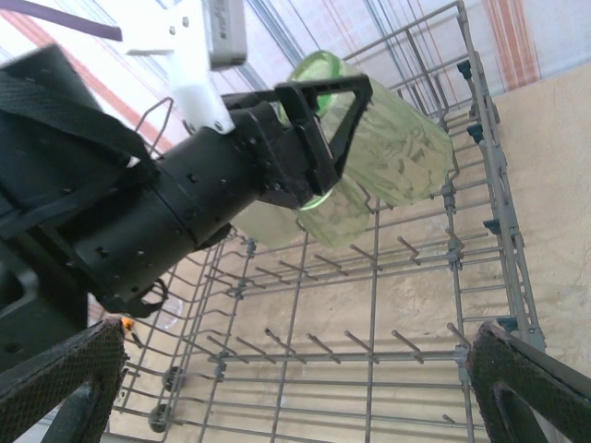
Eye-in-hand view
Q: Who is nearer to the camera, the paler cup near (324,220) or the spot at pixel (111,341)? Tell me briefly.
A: Going with the spot at pixel (111,341).
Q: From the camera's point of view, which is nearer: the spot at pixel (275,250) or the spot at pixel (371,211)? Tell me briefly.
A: The spot at pixel (371,211) is nearer.
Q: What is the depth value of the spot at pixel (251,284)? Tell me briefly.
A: I'd estimate 22.2 inches.
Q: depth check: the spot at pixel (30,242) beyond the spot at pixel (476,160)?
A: No.
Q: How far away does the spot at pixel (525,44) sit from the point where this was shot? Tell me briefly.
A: About 18.6 inches.
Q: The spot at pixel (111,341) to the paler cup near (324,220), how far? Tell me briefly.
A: About 13.2 inches apart.
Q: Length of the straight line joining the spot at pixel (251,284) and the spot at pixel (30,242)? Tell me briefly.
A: Best guess: 16.2 inches.
